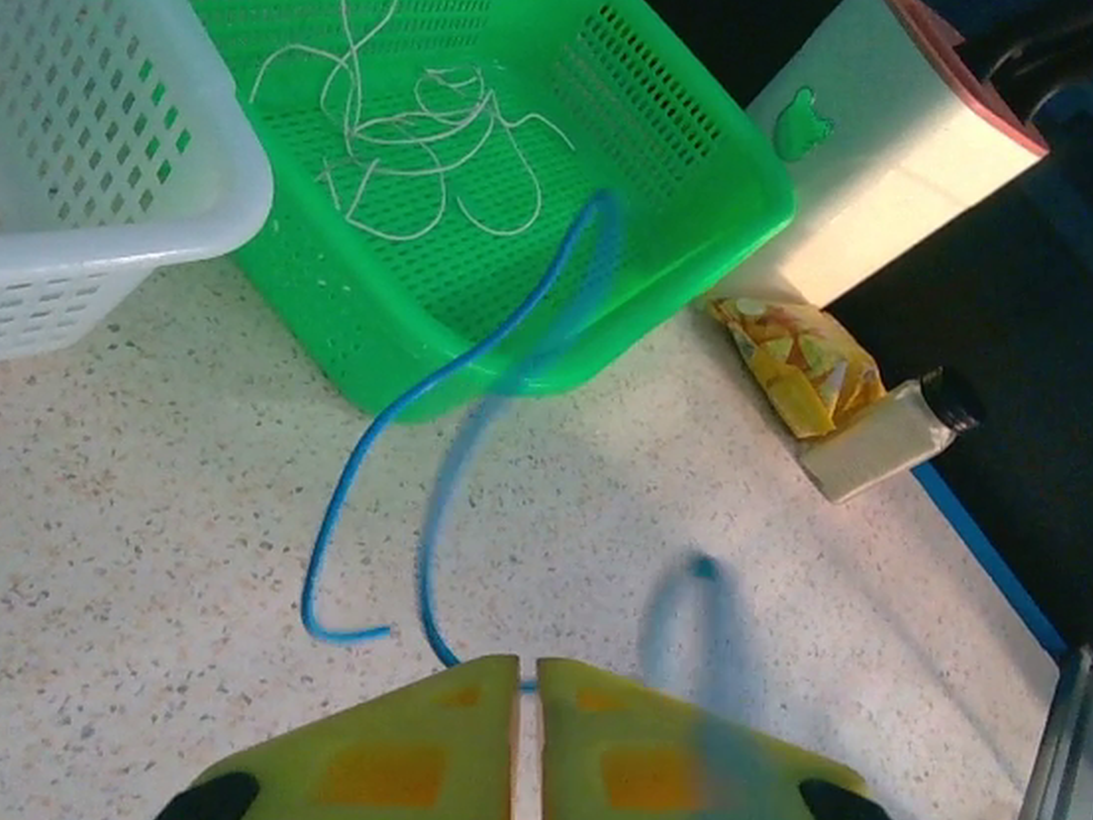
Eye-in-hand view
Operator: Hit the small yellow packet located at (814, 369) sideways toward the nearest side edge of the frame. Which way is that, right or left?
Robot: right
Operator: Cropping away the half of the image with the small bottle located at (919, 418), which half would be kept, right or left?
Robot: left
